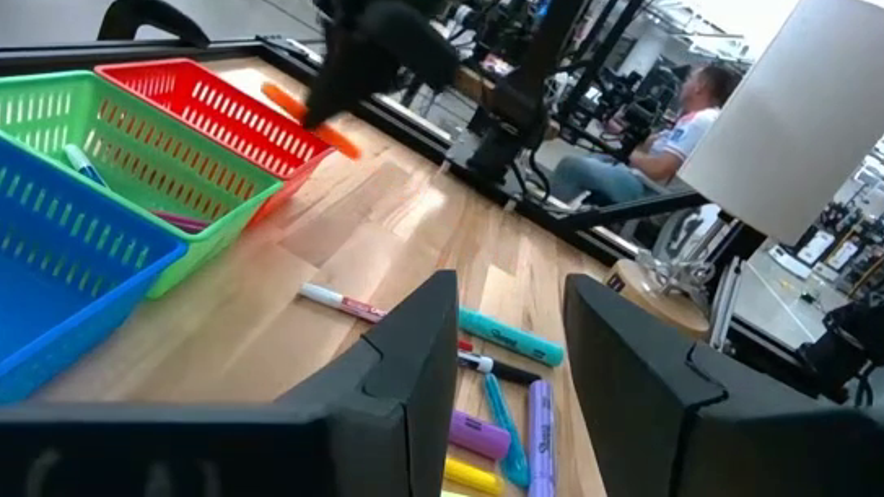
Give me the depth of the teal marker @ x=477, y=325. Give it in metres. Round it.
About 0.44 m.

Along the gripper's pointing direction, how far is the fingertip plane from the blue marker @ x=513, y=463, in metres? Round it.
About 0.16 m.

side-to-side offset of the green basket @ x=166, y=168 from fingertips
Give it in metres. Round it.
0.23 m to the left.

How far does the TCP still need to travel forward to reach the level of the green basket @ x=166, y=168, in metres? Round it.
About 0.26 m.

Distance the end effector must still advance to come level with the red basket @ x=170, y=82, in metres? Round it.
About 0.36 m.

If the end effector should aim straight at the red basket @ x=170, y=82, what in-plane move is needed, in metres? Round it.
0.27 m to the left / 0.00 m up.

What side-to-side motion aligns the claw with the blue basket @ x=57, y=255, in metres? Round it.
0.22 m to the left.

Estimate the distance between the camera and the blue basket @ x=57, y=255. Give it in metres. Round it.
About 0.27 m.

